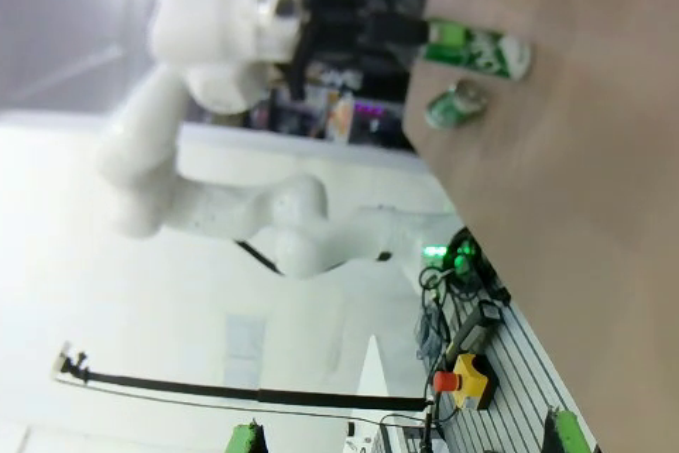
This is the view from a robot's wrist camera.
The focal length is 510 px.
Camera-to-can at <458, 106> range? ~71.2 cm
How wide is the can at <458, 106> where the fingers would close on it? ~5.2 cm
